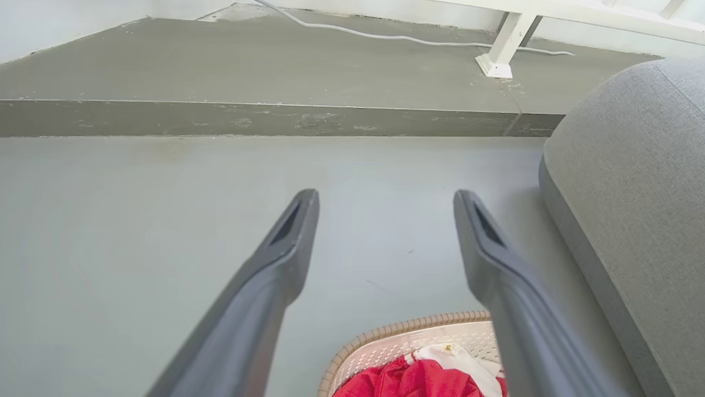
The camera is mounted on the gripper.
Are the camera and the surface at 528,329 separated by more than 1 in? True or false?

True

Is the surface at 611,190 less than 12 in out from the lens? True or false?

False

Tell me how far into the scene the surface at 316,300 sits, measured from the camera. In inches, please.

The z-distance from the camera to the surface at 316,300 is 18.4 in.

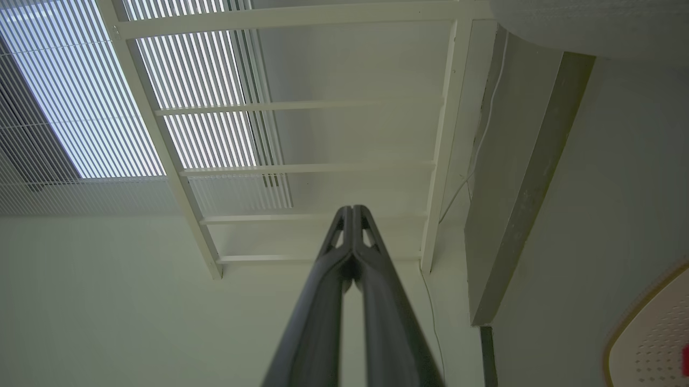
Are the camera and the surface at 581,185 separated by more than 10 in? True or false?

True

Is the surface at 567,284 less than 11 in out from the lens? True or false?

False

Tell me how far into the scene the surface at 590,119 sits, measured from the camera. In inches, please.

The z-distance from the camera to the surface at 590,119 is 20.3 in.

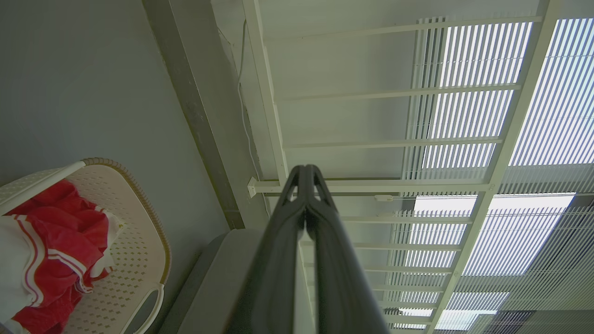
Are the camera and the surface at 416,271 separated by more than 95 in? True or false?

False

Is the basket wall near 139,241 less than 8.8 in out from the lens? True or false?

False

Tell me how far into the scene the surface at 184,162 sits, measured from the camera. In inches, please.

The z-distance from the camera to the surface at 184,162 is 27.0 in.

